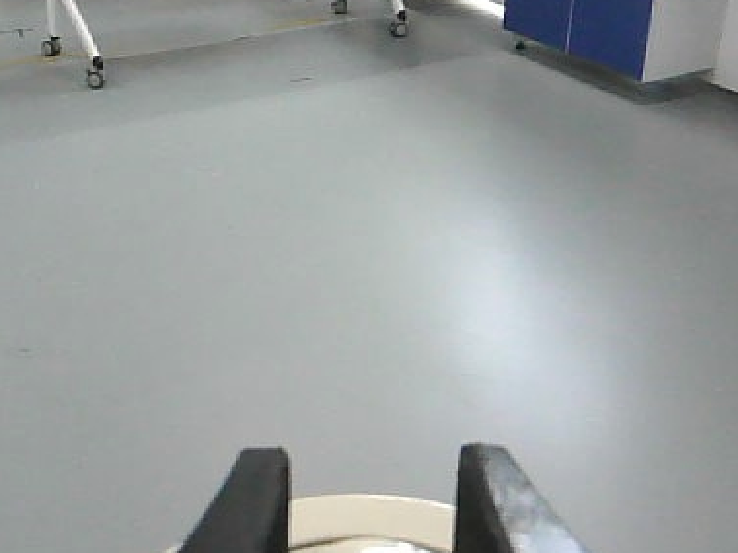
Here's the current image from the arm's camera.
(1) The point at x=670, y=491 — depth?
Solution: Maybe 1598 millimetres.
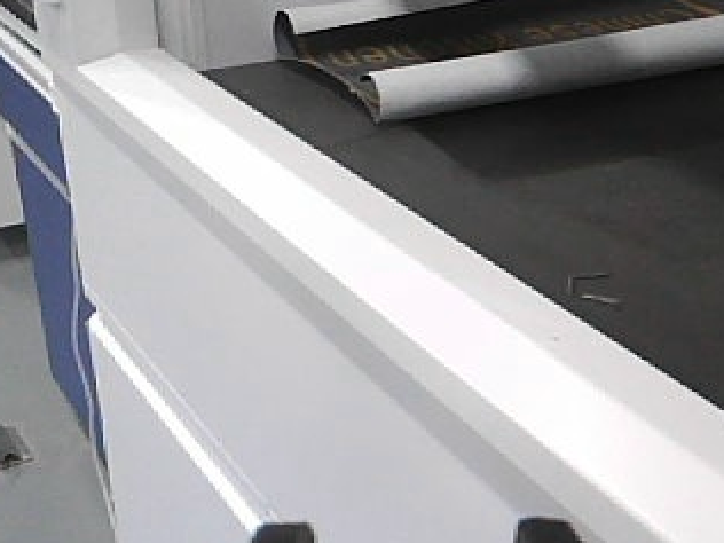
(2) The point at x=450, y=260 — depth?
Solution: Maybe 499 millimetres.
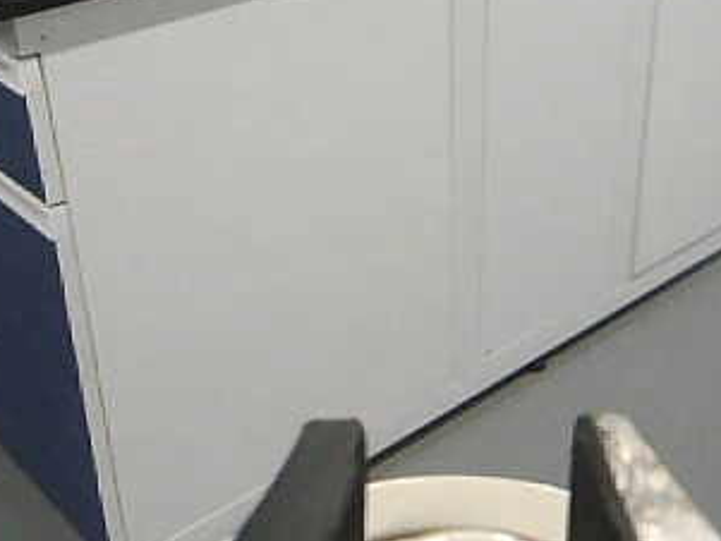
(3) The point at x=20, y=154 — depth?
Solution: Maybe 1190 millimetres.
